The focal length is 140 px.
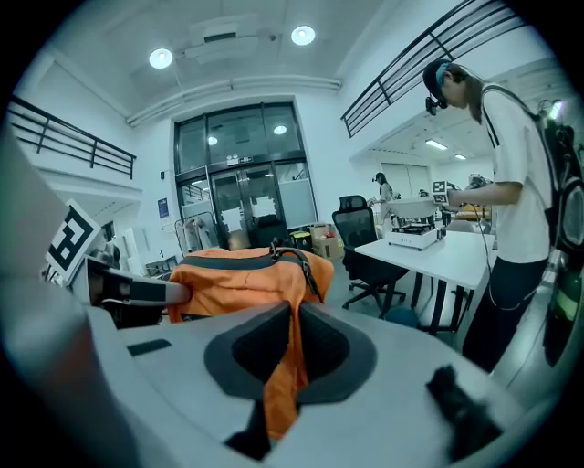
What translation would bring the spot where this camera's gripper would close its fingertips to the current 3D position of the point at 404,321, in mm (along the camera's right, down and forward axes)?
(722, 519, 574)

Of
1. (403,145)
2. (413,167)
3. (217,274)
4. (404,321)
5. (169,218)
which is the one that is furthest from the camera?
(413,167)

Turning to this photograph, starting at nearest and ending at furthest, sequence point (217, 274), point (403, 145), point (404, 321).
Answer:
point (217, 274)
point (404, 321)
point (403, 145)

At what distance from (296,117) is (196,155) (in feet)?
9.70

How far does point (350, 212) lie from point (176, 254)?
3.73m

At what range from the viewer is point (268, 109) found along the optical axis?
10.353ft

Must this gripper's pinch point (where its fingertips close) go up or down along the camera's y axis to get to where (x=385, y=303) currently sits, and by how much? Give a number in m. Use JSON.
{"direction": "down", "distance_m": 0.420}

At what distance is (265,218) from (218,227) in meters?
1.69

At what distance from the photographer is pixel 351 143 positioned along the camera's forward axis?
314.7 centimetres

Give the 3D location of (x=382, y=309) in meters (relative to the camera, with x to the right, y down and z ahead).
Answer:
(0.612, 0.529, 0.813)

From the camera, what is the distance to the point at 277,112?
3226 millimetres

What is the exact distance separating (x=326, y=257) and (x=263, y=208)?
1.90 metres

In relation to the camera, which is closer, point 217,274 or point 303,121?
point 217,274

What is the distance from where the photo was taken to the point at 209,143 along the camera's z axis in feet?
9.57

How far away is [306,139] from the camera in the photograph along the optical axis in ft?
10.16

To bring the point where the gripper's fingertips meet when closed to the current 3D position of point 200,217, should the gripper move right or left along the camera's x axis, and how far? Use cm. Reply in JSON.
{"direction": "left", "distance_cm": 219.9}

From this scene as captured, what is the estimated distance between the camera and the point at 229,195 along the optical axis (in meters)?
3.14

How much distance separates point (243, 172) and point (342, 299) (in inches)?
134.15

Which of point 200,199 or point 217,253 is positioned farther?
point 200,199

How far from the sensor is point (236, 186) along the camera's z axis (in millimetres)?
3160

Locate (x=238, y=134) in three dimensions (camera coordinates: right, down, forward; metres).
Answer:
(-1.549, -2.678, 3.071)

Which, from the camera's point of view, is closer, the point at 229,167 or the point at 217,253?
the point at 217,253

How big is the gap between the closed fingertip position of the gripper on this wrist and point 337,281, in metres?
2.01

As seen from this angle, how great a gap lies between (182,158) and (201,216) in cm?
181.9

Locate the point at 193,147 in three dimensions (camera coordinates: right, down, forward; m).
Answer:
(-2.743, -2.330, 2.828)

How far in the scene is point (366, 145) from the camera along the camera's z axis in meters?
2.72
